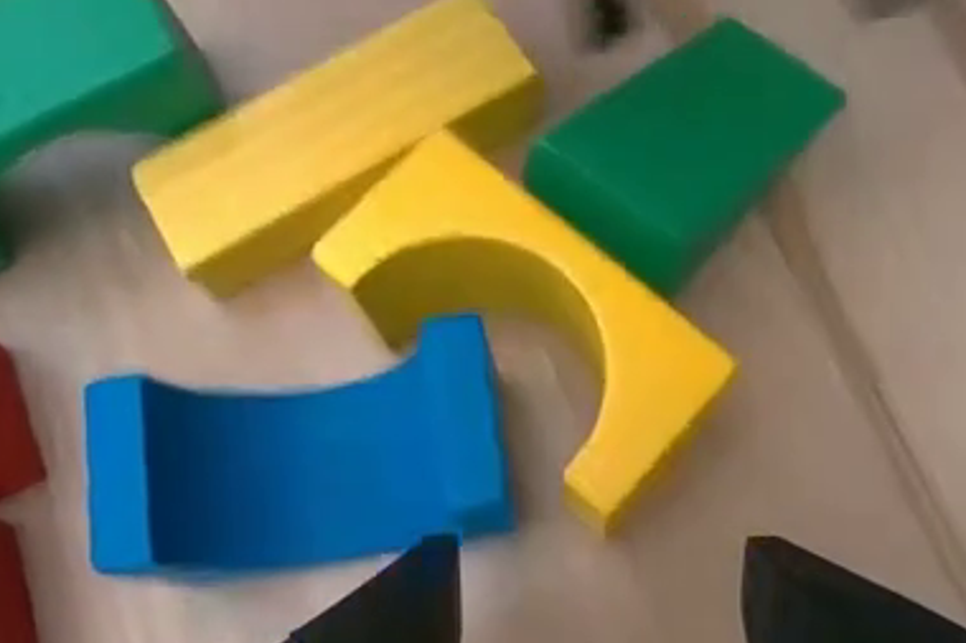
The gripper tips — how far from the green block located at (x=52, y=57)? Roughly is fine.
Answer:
around 12 centimetres
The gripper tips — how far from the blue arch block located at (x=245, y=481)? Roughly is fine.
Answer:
around 6 centimetres
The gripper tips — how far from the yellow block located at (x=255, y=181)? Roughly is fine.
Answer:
around 9 centimetres
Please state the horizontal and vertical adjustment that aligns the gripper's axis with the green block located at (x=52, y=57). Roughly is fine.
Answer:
9 centimetres left, then 7 centimetres up
